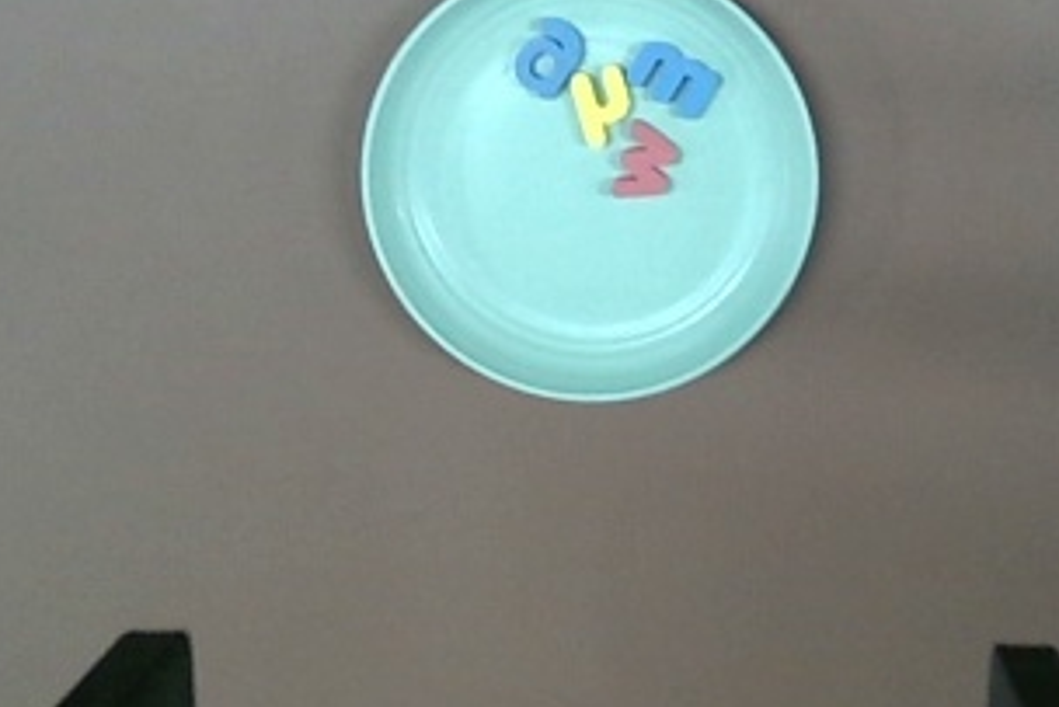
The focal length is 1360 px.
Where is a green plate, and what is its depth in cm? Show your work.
Location: (534, 269)
Edge pixels: (360, 177), (820, 177)
Size in the image = 820 − 360 = 460 px
Physical size ≈ 20.1 cm
Distance from the camera = focal length × physical size / size in the image = 1360 × 20.1 / 460 = 59.4 cm
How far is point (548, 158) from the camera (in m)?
0.608
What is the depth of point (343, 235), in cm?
61.9
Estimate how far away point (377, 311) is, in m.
0.625
